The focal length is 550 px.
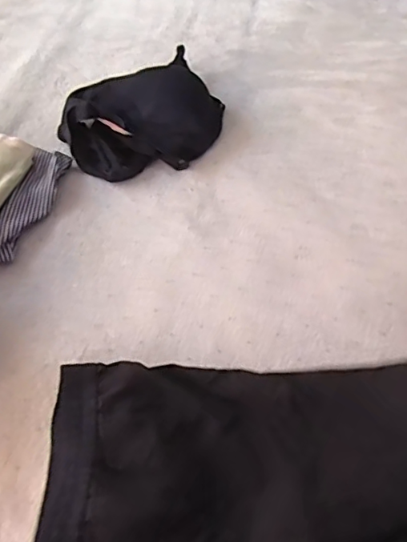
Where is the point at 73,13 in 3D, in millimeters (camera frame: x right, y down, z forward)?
(-213, -421, 857)

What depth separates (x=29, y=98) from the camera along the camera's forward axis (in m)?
0.755

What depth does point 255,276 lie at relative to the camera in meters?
0.622

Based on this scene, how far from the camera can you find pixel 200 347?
1.913ft

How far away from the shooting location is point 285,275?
62.4 centimetres

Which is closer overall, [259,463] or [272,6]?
[259,463]

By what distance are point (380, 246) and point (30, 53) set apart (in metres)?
0.579

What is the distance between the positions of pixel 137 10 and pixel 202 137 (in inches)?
12.35

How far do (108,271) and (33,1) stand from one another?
21.47 inches

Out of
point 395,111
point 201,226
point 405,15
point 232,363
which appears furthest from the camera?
point 405,15

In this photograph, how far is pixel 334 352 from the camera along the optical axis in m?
0.577

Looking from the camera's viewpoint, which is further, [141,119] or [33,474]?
[141,119]

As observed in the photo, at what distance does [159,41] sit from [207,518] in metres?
0.655

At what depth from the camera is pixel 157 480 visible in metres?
0.500

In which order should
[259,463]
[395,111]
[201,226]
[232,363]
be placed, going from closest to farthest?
1. [259,463]
2. [232,363]
3. [201,226]
4. [395,111]

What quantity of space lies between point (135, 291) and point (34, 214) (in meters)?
0.158

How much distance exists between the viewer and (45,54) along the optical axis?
80.3 centimetres

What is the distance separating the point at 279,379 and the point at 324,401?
0.149ft

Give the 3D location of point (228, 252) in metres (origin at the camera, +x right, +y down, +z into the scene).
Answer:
(0.029, -0.022, 0.637)

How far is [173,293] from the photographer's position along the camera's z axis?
0.609 m

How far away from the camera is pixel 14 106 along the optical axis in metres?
0.749

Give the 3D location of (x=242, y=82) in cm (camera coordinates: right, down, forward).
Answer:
(5.7, -27.3, 77.9)
